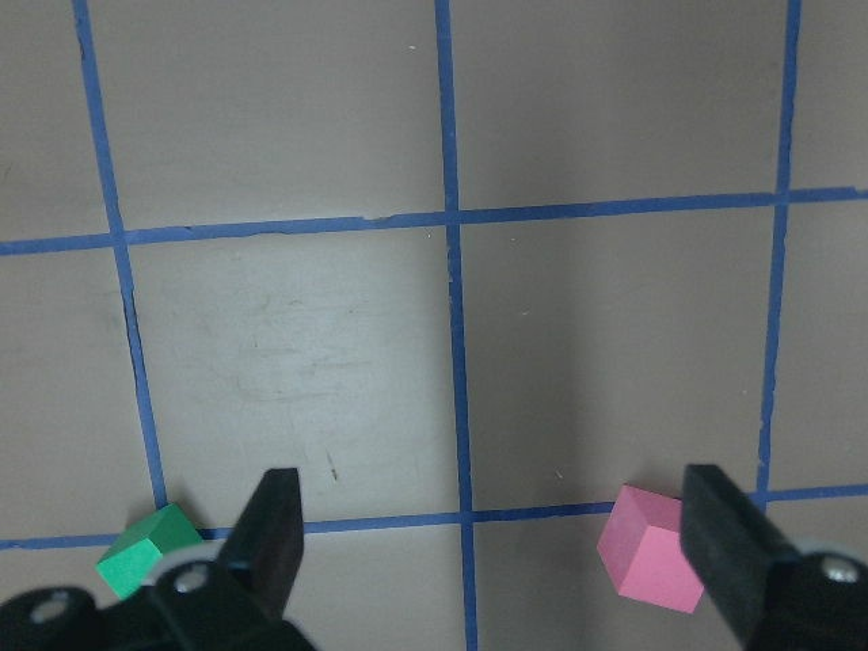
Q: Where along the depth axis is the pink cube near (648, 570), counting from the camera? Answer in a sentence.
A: The camera is 45.8 cm from the pink cube near (648, 570).
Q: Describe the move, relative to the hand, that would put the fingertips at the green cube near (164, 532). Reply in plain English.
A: 22.7 cm left, 17.9 cm down and 27.9 cm forward from the fingertips.
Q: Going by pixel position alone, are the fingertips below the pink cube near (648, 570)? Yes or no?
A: No.
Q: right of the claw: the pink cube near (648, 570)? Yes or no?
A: yes
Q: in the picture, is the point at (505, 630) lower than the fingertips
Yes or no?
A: Yes.
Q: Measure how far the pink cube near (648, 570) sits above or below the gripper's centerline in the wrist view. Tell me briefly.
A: 19.8 cm down relative to the gripper axis.
